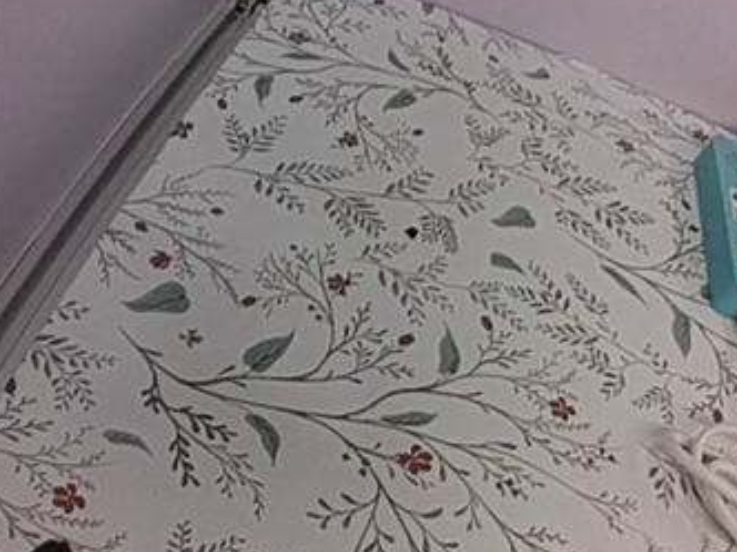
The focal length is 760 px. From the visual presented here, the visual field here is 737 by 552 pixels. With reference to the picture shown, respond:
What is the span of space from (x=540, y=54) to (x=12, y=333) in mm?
456

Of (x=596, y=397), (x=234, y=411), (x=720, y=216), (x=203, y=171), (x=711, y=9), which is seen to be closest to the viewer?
(x=234, y=411)

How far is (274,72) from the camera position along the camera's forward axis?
0.50 meters

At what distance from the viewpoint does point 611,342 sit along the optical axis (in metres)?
0.43

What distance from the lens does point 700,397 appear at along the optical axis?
1.392 ft

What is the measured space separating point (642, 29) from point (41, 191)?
46.7 cm

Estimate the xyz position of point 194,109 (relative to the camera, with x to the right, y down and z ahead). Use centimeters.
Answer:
(-11.1, -10.4, 46.3)

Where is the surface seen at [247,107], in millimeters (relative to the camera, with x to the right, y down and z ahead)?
(-78, -108, 475)

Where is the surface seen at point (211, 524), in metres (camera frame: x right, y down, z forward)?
(-0.069, 0.110, 0.318)

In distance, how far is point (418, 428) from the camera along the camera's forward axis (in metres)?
0.37

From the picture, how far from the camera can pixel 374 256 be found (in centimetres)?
42.9

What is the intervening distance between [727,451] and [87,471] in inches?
13.66

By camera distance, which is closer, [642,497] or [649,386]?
[642,497]

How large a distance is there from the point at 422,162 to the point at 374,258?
0.09 m

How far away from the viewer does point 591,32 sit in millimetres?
581

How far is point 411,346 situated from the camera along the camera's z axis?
39.8 centimetres

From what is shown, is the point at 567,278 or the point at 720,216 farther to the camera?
the point at 720,216

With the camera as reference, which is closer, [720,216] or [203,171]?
[203,171]

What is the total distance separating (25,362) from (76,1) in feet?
0.61

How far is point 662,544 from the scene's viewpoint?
360 mm

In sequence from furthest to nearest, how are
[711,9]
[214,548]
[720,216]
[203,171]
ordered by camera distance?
[711,9], [720,216], [203,171], [214,548]

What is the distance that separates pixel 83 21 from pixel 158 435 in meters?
0.22

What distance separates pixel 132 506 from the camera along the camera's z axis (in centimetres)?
31.4
